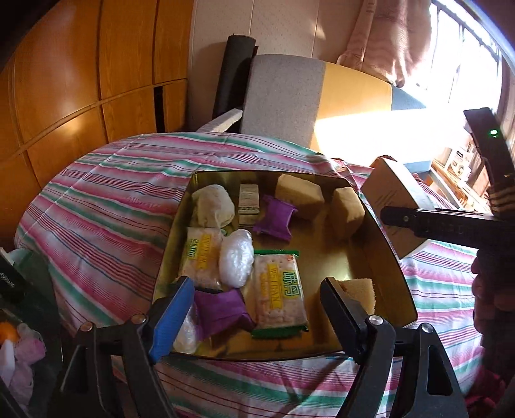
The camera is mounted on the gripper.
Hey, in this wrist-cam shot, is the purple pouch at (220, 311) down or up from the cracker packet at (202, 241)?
down
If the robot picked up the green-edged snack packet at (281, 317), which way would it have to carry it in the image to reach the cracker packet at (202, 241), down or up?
up
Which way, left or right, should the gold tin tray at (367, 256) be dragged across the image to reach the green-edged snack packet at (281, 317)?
left
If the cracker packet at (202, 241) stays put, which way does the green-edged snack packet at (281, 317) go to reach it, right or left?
left
